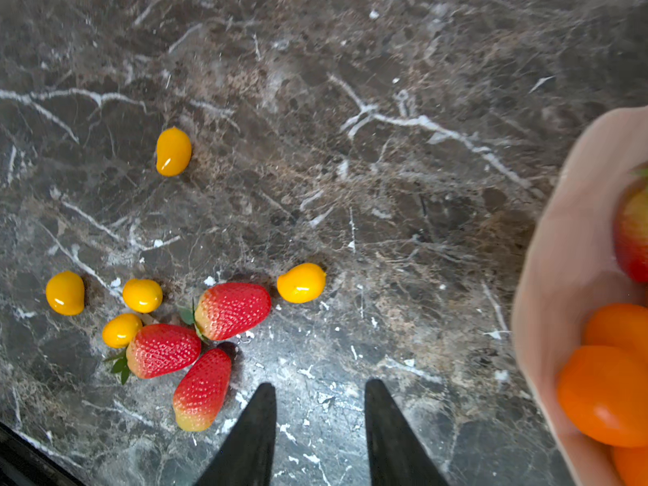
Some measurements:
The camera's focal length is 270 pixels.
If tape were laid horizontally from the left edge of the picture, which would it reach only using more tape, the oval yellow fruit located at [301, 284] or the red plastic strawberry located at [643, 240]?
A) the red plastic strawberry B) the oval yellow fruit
A)

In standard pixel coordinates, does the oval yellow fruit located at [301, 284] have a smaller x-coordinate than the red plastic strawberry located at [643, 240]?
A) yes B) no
A)

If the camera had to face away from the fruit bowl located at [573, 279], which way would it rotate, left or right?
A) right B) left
B)

